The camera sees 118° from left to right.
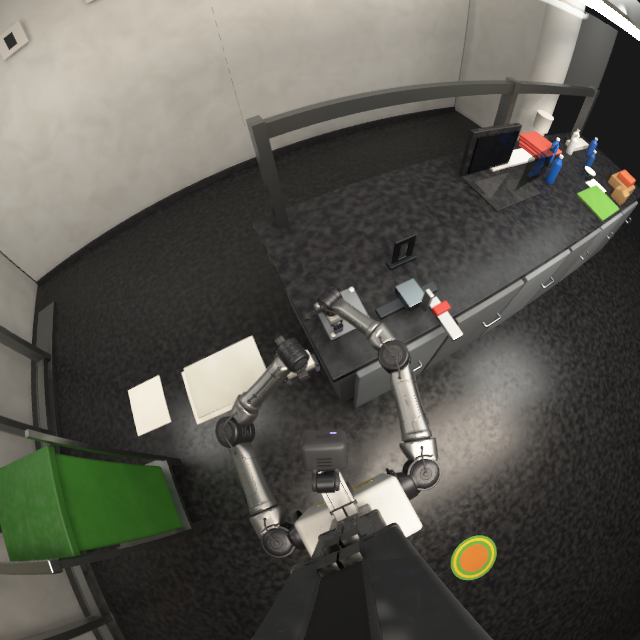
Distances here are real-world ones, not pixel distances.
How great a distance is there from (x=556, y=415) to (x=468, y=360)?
36.19 inches

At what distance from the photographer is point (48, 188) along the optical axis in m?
2.267

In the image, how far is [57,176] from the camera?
7.353 feet

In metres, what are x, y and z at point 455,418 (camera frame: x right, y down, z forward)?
(0.972, 0.706, 1.999)

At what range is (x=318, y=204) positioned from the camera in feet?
5.605

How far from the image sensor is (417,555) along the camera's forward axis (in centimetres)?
20.0

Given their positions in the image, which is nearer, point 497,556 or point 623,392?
point 497,556

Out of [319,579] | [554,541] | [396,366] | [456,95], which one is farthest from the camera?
[554,541]

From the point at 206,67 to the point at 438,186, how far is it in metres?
2.561

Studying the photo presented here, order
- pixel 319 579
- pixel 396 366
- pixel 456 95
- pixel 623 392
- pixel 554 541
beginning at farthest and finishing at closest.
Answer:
pixel 623 392, pixel 554 541, pixel 456 95, pixel 396 366, pixel 319 579

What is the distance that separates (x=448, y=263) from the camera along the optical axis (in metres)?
1.455

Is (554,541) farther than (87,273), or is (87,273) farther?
(87,273)

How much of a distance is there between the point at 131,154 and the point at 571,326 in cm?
475.4

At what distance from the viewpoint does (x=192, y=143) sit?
288.2 centimetres

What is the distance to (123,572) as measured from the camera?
1.578 m

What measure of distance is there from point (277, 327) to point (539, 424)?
224.0 cm

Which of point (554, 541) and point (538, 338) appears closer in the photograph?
point (554, 541)

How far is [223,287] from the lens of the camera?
267.0 cm

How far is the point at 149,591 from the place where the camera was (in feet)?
4.972

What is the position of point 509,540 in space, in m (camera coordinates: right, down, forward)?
(1.362, 1.585, 1.529)

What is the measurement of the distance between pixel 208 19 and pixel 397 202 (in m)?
2.592

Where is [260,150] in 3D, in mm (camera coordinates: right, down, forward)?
(-257, -732, 1183)

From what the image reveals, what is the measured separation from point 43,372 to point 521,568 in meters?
4.656
